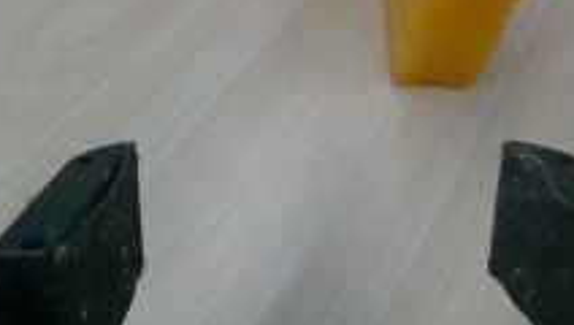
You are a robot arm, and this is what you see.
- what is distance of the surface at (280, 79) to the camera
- About 0.207 m.
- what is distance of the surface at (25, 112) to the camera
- About 0.195 m.
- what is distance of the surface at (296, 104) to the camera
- About 0.202 m.
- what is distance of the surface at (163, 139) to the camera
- About 0.191 m.
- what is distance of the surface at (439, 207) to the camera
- About 0.182 m.
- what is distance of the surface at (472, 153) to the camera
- About 0.194 m.
